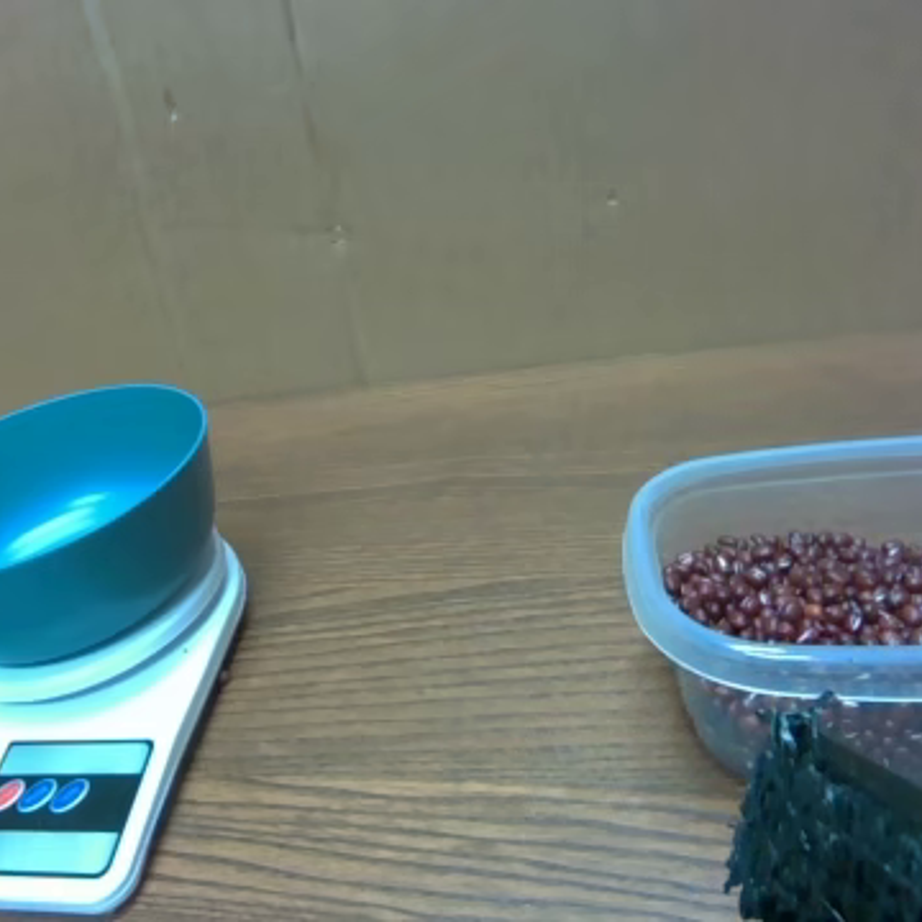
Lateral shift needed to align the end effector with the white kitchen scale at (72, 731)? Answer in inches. That's 4.6 in to the left.
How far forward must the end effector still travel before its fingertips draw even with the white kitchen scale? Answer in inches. 7.5 in or so.
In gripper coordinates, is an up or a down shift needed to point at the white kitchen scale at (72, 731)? It's down in the gripper's frame.
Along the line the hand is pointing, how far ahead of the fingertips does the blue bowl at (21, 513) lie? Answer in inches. Close to 12.5 in.
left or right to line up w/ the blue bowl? Easy: left.
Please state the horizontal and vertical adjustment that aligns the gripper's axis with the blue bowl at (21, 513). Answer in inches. Go 7.1 in to the left and 5.5 in down.
